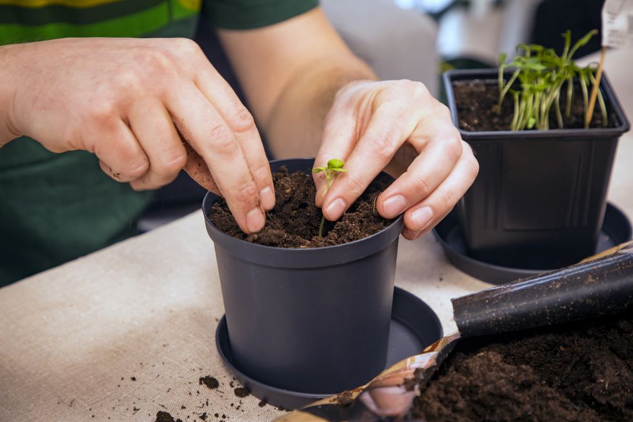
**Question:** is the camera less than 87 centimetres away from the pot saucer at pixel [401, 347]
Return a boolean.
**Answer:** true

**Question:** What is the depth value of the pot rim at pixel [296, 252]? (Unit: cm)
**Answer:** 50.2 centimetres

**Question:** Compute the depth of pixel [75, 77] in camera coordinates. (Unit: cm)
**Answer:** 52.5 centimetres

**Question:** what is distance between the pot rim at pixel [296, 252] and pixel [250, 209]
(Unit: cm)
**Answer:** 5.2 centimetres

**Question:** What distance is the wooden stick in soil at pixel [595, 88] from the camera at? (Unit: cm)
**Answer:** 66.4 centimetres

**Question:** Along the viewing direction, how far away is pixel [250, 209]? (Unit: cm)
**Answer:** 53.8 centimetres

**Question:** Check: pixel [96, 278] nearer than 40 centimetres to camera? Return a boolean.
**Answer:** false

**Question:** Work out how far the wooden stick in soil at pixel [595, 88] is from pixel [96, 278]. (Unit: cm)
**Answer:** 40.4 centimetres

